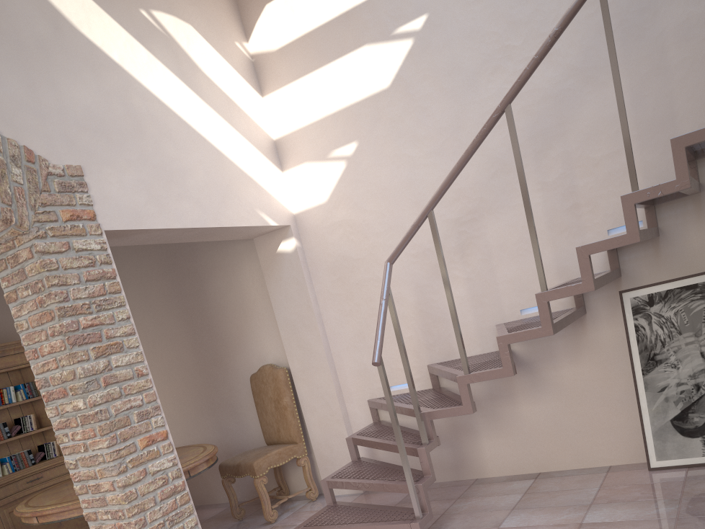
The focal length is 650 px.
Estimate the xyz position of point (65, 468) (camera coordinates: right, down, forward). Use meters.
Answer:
(-2.66, 1.84, 5.86)

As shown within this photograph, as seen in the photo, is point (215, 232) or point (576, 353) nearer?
point (576, 353)

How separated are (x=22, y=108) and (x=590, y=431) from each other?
3853 mm

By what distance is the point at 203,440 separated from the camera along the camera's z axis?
6183 millimetres

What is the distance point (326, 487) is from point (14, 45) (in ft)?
9.99

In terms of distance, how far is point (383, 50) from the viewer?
16.4 ft

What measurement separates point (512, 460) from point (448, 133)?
7.66 ft

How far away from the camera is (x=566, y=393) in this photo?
4.44m

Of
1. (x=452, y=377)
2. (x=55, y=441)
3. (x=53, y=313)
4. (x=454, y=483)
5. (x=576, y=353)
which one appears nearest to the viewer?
(x=53, y=313)

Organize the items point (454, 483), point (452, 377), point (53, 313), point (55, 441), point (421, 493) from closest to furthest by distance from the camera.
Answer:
point (53, 313), point (421, 493), point (452, 377), point (454, 483), point (55, 441)

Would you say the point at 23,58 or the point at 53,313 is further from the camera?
the point at 23,58

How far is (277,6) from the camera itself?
17.7ft

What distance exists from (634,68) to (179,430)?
4814 millimetres

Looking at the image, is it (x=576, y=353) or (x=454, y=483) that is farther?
(x=454, y=483)

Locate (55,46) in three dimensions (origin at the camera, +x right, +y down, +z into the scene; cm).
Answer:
(-157, -110, 396)

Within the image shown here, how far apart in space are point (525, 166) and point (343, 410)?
229cm

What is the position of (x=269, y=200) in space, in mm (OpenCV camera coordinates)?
(-620, -451, 5225)

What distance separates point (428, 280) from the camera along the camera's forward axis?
4920mm

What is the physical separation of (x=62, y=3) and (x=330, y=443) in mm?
3373

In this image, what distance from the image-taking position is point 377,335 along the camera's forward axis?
3731 mm

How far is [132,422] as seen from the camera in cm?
354

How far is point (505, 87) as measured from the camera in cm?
459

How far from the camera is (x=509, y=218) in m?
4.60
